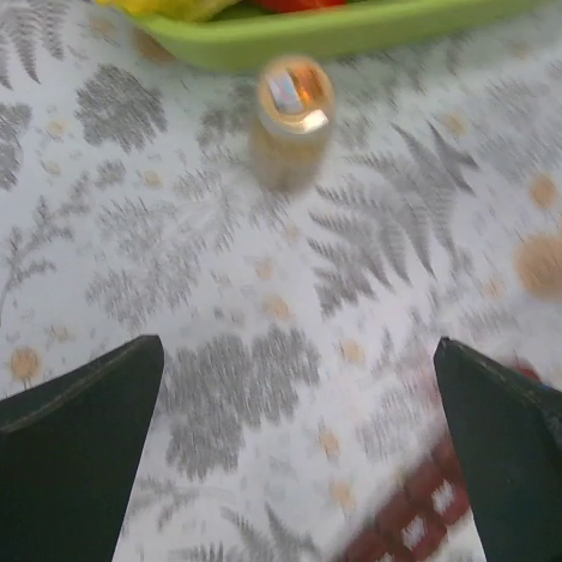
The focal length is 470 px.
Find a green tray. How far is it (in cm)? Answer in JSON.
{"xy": [245, 36], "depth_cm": 24.7}
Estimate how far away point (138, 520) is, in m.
0.298
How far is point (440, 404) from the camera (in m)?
0.320
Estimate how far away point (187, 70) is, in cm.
32.2
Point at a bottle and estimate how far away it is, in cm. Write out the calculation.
Position in the image: (292, 126)
Opposite edges: (255, 118), (332, 131)
Span in pixels = sqrt((332 - 255)^2 + (131 - 118)^2) = 78 px
Actual span ≈ 4.0 cm
Depth = focal length * actual span / span in pixels = 470 * 4.0 / 78 = 24.1 cm
